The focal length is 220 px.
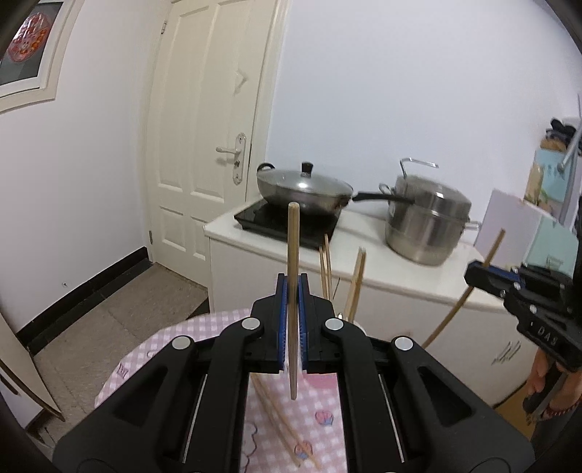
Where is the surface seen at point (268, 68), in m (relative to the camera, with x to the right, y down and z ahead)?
(-0.109, -0.704, 0.840)

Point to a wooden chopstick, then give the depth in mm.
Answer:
(293,254), 120 mm

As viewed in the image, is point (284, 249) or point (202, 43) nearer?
point (284, 249)

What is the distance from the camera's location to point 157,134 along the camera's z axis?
1.157 m

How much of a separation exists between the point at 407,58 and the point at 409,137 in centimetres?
36.6

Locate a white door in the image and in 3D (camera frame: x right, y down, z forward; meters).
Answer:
(207,127), at (-0.450, -0.508, 1.042)

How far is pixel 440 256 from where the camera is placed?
582mm

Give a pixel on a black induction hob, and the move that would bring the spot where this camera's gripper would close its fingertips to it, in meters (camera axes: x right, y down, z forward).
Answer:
(262, 218), offset (-0.088, -0.053, 0.518)

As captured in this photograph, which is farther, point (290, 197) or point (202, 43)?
point (202, 43)

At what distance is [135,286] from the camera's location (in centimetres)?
126.1

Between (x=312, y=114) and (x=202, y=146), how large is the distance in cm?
61.2

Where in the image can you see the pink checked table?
[145, 359]

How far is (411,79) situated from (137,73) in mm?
1605

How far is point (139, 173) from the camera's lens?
4.250 feet

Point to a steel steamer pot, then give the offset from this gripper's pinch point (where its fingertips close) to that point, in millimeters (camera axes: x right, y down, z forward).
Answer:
(425,222), offset (377, -41, 430)

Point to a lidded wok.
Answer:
[305, 189]

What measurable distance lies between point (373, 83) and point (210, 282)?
98.1 centimetres

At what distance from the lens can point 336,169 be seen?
93.0cm

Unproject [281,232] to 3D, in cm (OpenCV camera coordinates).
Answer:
(-3.0, 2.1, 59.3)

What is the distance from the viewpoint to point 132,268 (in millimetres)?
1400

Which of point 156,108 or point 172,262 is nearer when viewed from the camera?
point 156,108

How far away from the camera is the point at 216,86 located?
0.945 m

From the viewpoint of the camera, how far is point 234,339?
0.228ft
